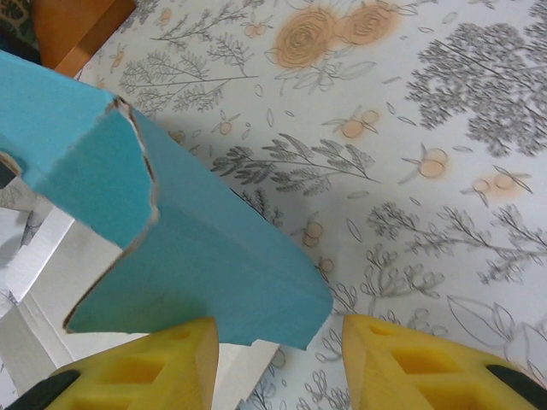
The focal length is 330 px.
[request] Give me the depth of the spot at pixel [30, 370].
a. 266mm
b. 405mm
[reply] a. 266mm
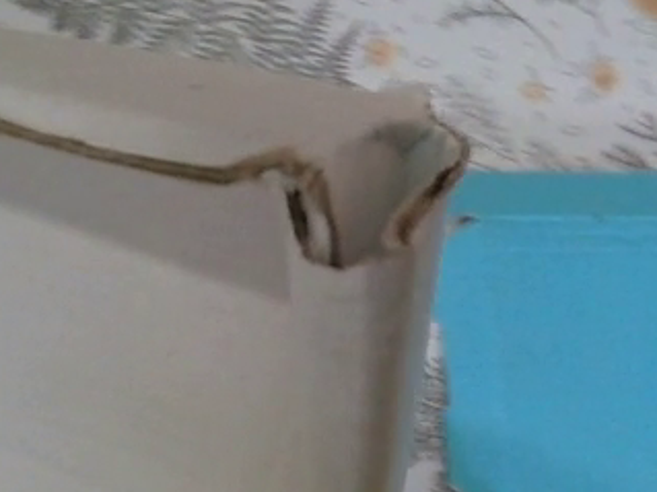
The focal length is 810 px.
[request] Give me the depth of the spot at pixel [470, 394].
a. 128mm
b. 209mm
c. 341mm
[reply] c. 341mm
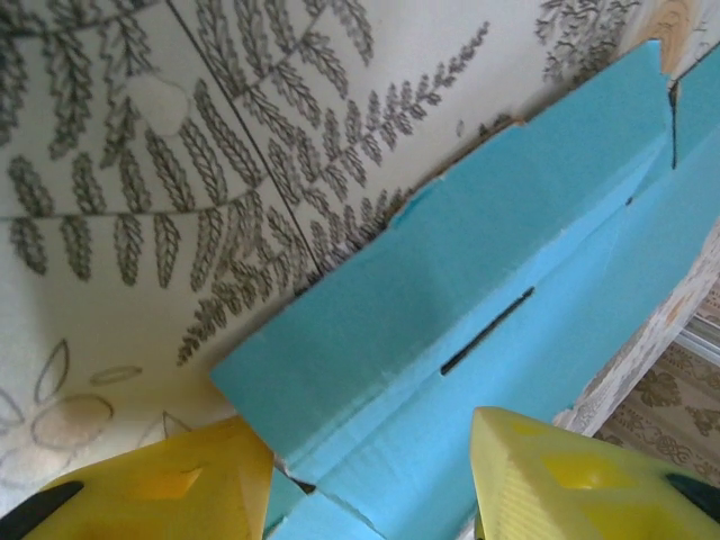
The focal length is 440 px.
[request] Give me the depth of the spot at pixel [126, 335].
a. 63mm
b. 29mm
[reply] a. 63mm
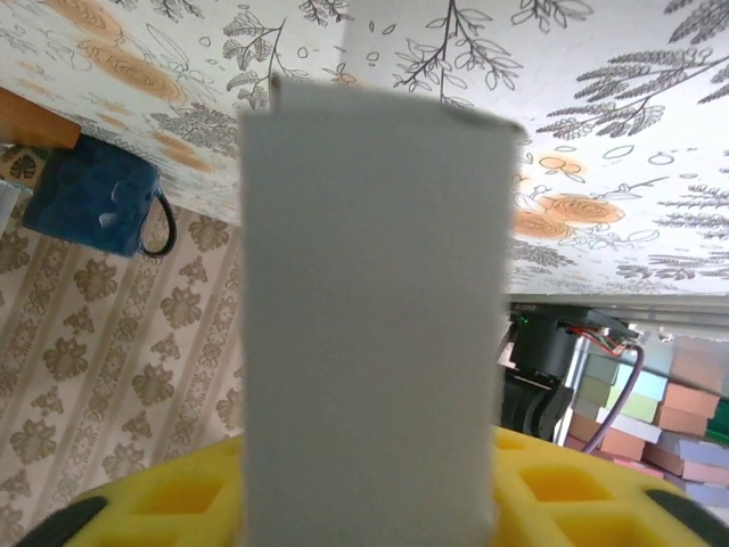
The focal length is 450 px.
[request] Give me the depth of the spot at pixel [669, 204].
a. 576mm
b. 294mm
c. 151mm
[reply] c. 151mm
